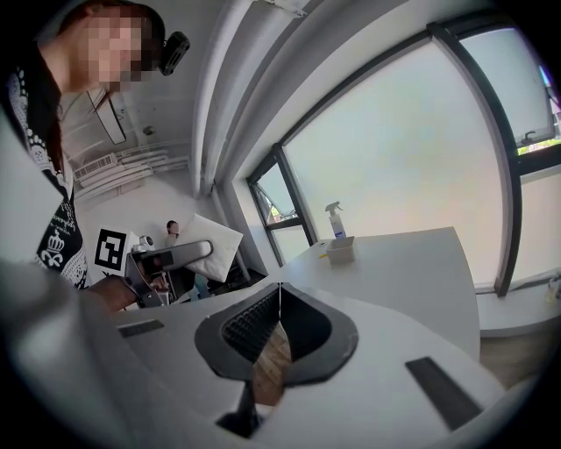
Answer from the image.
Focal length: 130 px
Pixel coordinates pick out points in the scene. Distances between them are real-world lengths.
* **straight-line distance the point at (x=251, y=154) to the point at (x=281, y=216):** 1.01 meters
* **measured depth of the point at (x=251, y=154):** 1.36 meters
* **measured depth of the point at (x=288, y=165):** 1.37 meters
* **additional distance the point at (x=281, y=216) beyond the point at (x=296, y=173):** 0.66 meters
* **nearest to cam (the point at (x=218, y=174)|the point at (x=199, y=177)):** the point at (x=199, y=177)
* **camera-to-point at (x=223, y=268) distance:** 0.19 meters
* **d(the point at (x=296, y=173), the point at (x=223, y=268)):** 1.37 meters
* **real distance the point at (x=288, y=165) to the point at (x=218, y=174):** 1.35 meters
